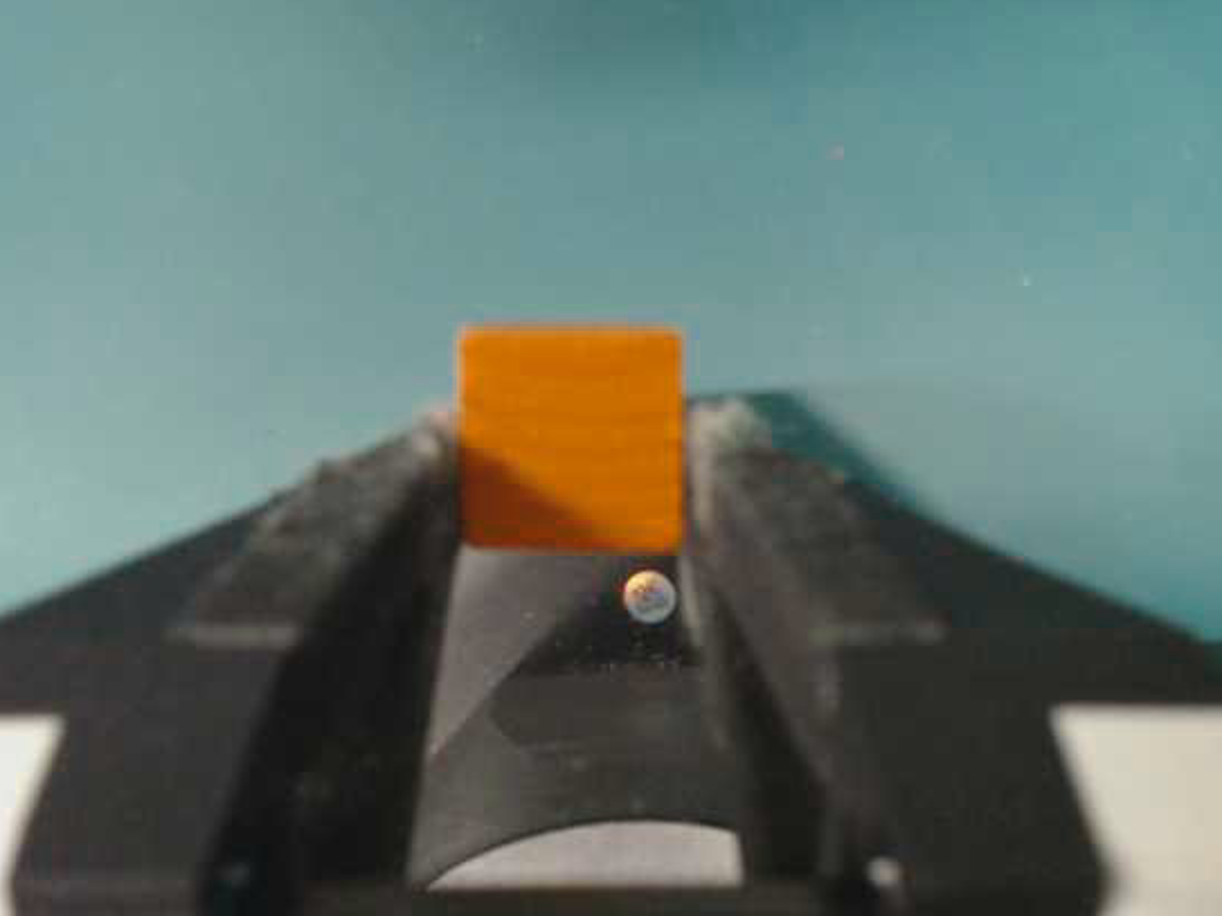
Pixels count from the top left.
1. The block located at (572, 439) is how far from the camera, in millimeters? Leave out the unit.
152
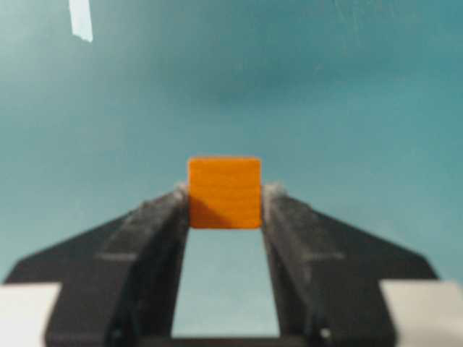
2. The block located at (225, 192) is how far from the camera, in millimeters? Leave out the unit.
152
